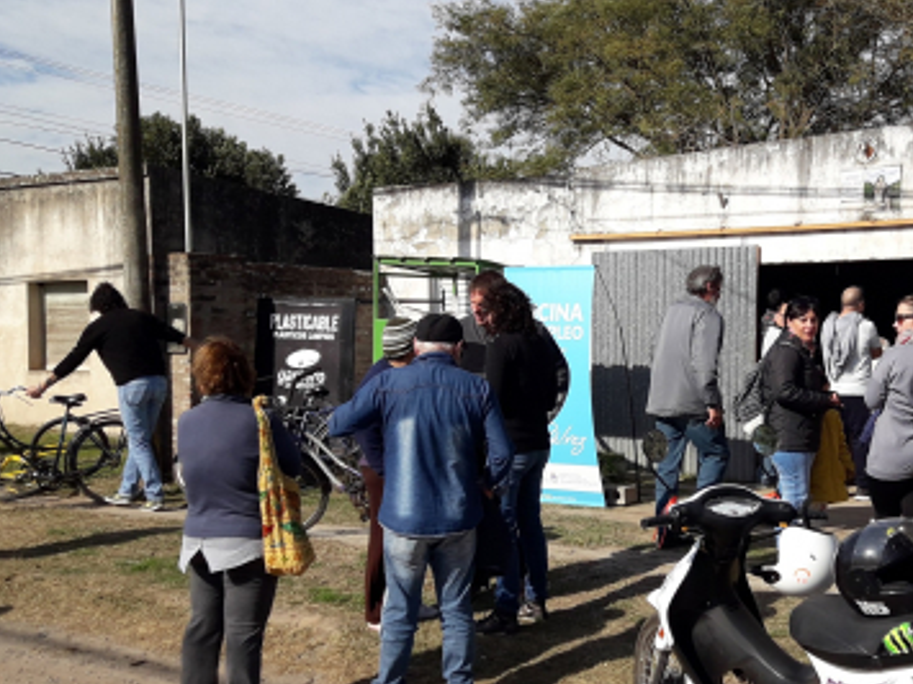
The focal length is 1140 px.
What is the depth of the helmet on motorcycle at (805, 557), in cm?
387.7
